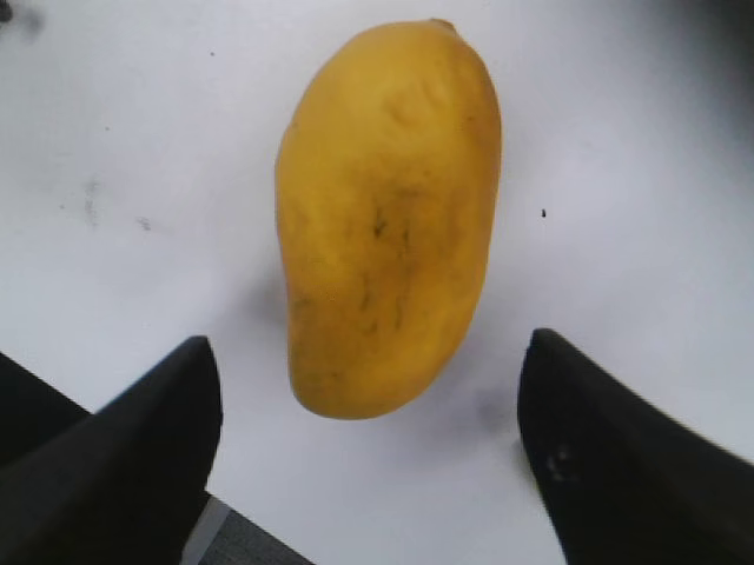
The physical length of the mango at (x=388, y=201) comes to roughly 4.3 inches.
The distance between the lens and the mango at (x=388, y=201) is 5.6 inches.
The true width of the mango at (x=388, y=201) is 2.3 inches.
